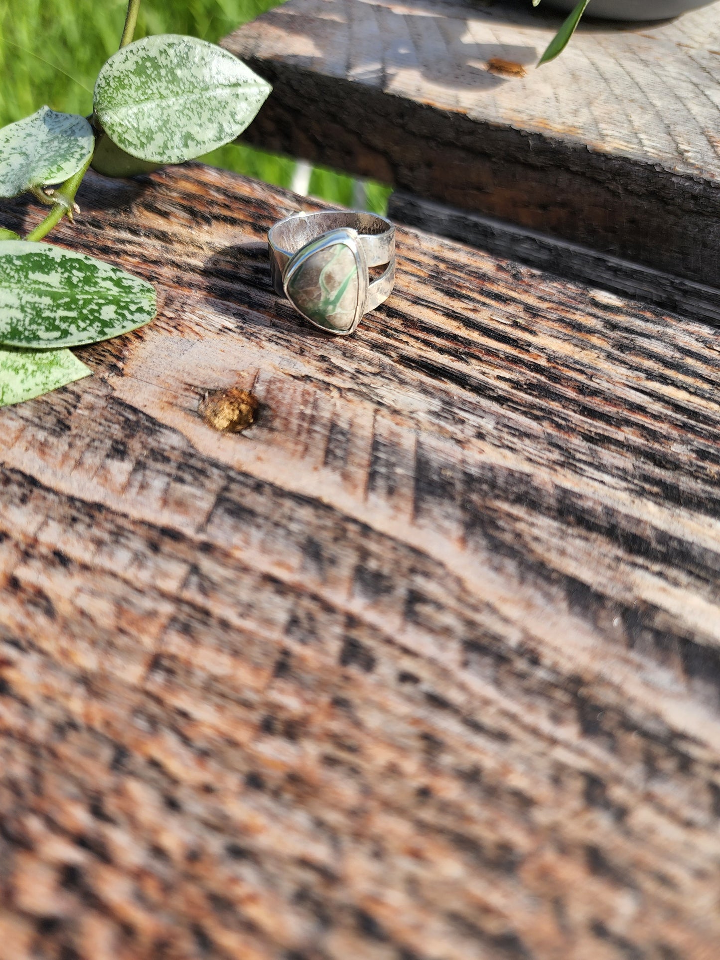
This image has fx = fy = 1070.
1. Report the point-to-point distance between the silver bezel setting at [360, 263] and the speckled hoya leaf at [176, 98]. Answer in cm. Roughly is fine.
4
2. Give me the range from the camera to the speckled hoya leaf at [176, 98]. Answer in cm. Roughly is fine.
18
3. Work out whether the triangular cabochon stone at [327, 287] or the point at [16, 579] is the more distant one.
triangular cabochon stone at [327, 287]
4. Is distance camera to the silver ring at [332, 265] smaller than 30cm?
yes
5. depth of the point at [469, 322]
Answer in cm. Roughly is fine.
18
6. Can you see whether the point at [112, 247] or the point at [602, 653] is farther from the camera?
point at [112, 247]
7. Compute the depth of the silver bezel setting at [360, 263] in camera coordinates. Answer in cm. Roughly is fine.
18
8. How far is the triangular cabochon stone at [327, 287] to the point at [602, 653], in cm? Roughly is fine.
7
